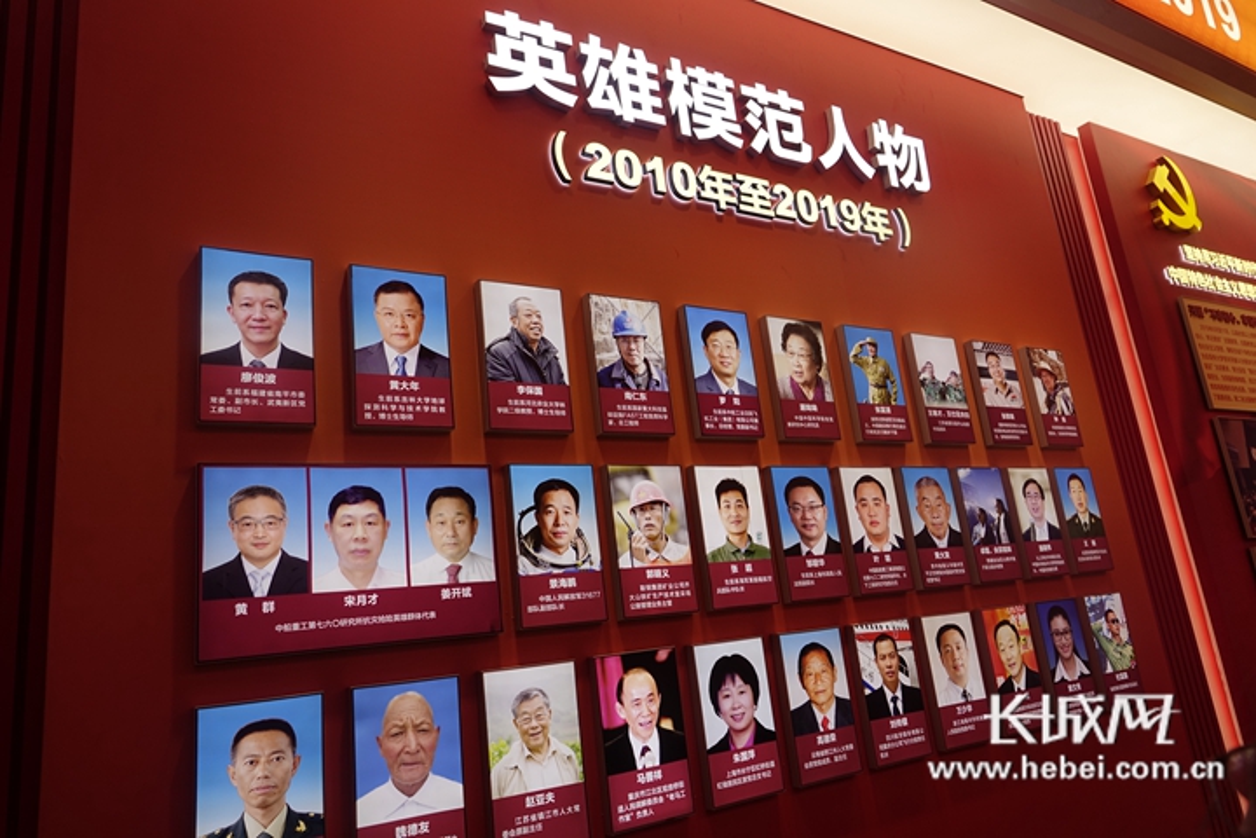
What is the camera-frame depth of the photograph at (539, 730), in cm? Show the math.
Edge pixels: (528, 667), (537, 790)
Physical size across the view ≈ 42.1 cm
Size in the image = √((537 - 528)² + (790 - 667)²) = 123 px
Focal length ≈ 840 px
Distance from the camera = focal length × physical size / size in the image = 840 × 42.1 / 123 = 287.5 cm
